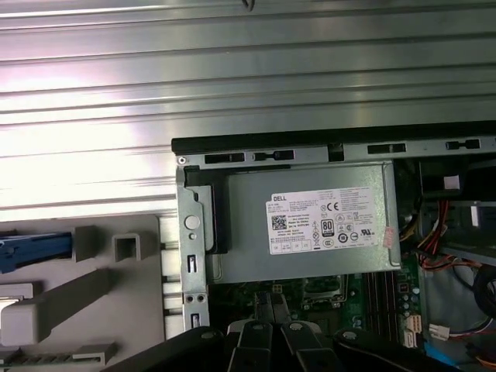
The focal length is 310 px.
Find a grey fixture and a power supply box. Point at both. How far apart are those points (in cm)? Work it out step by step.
Grey fixture: pixel (85, 294), depth: about 30.9 cm
Power supply box: pixel (310, 225), depth: about 21.7 cm
Difference in the image plane: about 22.5 cm
Depth difference = 30.9 - 21.7 = 9.2 cm
Total distance = sqrt(difference in the image plane^2 + depth difference^2) = sqrt(22.5^2 + 9.2^2) = 24.3 cm
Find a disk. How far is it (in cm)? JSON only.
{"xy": [35, 248], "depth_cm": 27.2}
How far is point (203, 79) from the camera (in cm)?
38.1
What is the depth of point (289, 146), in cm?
20.8
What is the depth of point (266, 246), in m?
0.215
